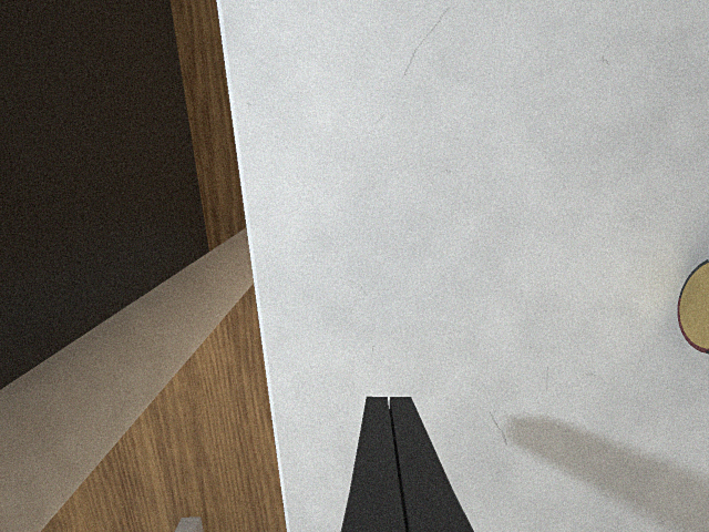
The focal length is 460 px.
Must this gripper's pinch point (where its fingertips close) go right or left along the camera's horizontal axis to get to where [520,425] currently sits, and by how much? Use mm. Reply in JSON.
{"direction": "right", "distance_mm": 56}

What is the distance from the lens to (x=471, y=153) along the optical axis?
15.8cm

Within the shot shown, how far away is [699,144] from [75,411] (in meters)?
0.385

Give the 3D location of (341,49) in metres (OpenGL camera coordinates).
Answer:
(-0.004, 0.071, -0.151)

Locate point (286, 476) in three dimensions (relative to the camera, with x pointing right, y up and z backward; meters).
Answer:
(-0.029, -0.089, -0.195)

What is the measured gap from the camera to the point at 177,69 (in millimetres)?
895

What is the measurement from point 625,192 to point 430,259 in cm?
7.1

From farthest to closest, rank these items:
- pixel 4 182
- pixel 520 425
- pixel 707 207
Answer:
pixel 4 182 > pixel 520 425 > pixel 707 207

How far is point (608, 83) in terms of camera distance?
0.495ft

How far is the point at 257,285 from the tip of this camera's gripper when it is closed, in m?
0.066

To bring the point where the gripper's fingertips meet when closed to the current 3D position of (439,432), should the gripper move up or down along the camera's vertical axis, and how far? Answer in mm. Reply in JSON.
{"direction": "down", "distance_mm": 22}

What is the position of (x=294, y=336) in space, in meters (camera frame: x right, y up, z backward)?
(-0.023, -0.027, -0.178)

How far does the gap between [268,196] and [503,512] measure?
0.537 feet

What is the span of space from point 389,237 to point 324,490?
0.113m

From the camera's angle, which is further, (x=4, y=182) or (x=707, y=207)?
(x=4, y=182)

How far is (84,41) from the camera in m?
0.605

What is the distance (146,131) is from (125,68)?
9.8 centimetres

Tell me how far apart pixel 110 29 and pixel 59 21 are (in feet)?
0.393

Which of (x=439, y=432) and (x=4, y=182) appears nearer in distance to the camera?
(x=439, y=432)

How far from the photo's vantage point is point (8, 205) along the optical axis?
463 millimetres

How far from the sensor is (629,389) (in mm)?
179

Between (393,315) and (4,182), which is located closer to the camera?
(393,315)

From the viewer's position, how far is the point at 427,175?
16.1 cm

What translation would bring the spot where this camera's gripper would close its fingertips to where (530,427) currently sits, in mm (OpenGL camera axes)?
(60, -19, -36)

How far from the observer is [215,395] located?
1095 millimetres

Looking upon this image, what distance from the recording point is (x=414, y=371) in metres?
0.180

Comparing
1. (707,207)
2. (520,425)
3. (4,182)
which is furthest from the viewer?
(4,182)
